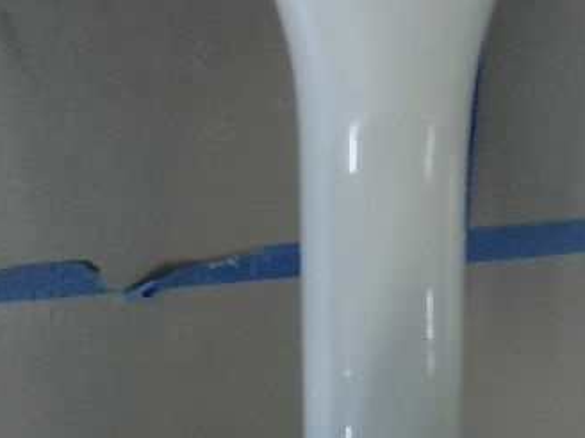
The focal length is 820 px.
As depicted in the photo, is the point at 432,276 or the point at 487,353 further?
the point at 487,353

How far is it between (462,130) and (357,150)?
15mm

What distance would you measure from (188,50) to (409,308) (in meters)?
0.084

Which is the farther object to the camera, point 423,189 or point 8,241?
point 8,241

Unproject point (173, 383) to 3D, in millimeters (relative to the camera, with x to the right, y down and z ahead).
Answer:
(-31, 43, 214)

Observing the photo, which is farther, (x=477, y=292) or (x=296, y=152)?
(x=477, y=292)

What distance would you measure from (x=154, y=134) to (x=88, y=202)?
2.2 centimetres

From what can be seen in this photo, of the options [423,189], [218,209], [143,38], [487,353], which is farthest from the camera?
[487,353]

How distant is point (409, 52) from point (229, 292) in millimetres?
109

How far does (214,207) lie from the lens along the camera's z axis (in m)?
0.190

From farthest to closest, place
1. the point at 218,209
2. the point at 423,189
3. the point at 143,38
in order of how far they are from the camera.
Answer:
the point at 218,209
the point at 143,38
the point at 423,189

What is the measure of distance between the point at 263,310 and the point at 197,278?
19mm

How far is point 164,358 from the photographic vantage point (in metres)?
0.210

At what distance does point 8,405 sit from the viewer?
8.35 inches

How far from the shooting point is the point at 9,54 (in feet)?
0.553

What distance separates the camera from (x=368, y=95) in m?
0.106

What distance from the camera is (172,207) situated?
18.9 centimetres

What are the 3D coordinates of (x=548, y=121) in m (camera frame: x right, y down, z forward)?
(0.058, -0.022, 0.187)

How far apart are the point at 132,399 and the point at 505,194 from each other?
0.356 ft

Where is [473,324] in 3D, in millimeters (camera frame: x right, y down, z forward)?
(47, 28, 213)

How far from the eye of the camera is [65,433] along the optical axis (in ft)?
0.718

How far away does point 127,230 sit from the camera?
0.191 m

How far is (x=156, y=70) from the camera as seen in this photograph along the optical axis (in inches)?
6.80
